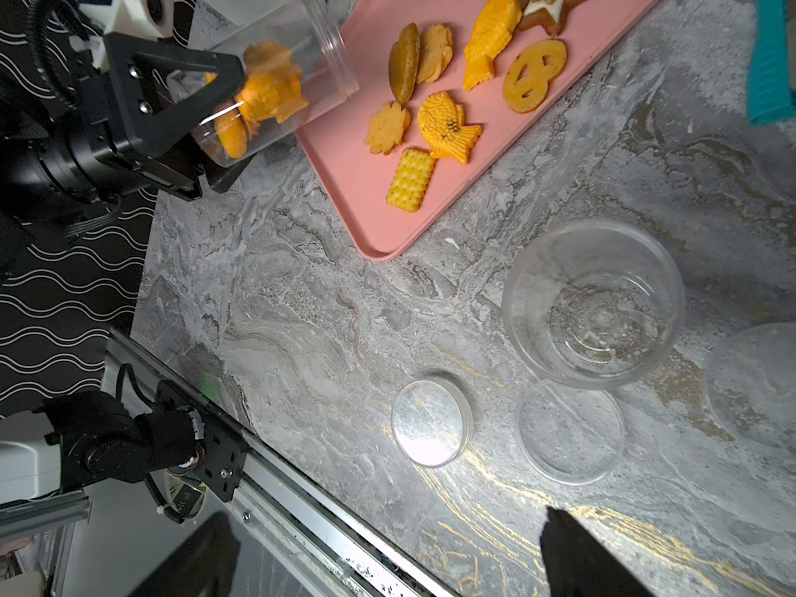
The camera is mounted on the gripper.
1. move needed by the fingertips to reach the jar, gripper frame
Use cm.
8 to the left, then 14 up, then 26 forward
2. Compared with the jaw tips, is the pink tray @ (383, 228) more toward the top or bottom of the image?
top
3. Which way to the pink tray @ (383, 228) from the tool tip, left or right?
left
